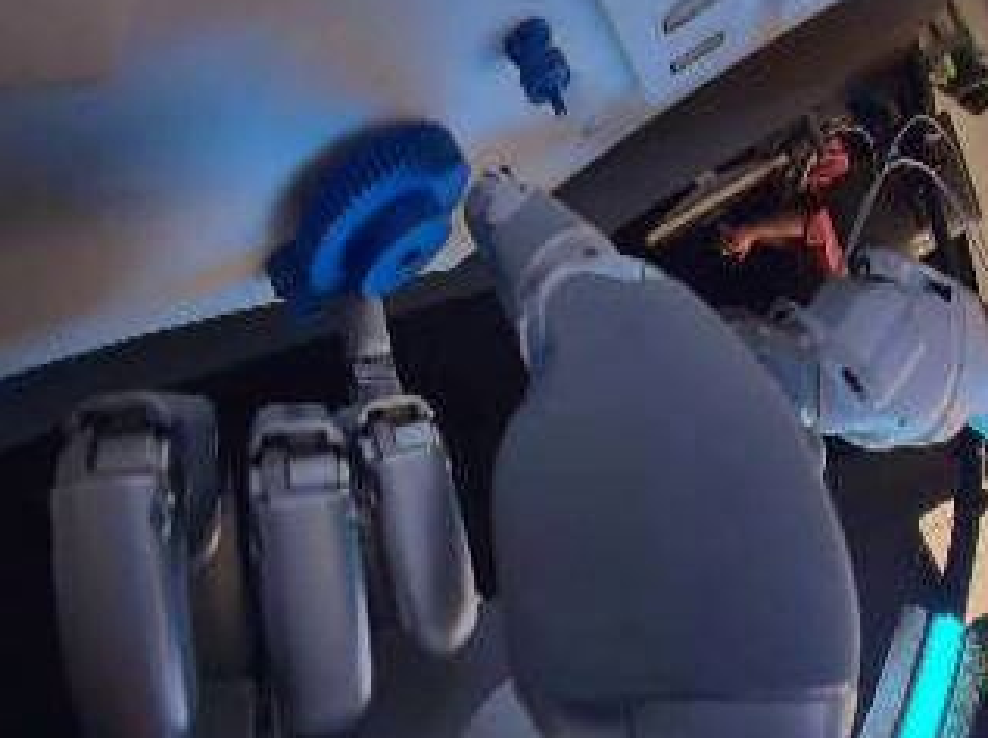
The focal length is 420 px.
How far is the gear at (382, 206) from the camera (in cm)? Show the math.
Actual size: about 7.3 cm
Opposite edges: (301, 316), (445, 124)
Size in pixels = sqrt((445 - 301)^2 + (316 - 124)^2) = 240 px
Distance = focal length * actual size / size in pixels = 420 * 7.3 / 240 = 12.8 cm
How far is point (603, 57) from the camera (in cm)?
12.7
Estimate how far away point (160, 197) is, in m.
0.078
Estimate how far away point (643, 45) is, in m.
0.115
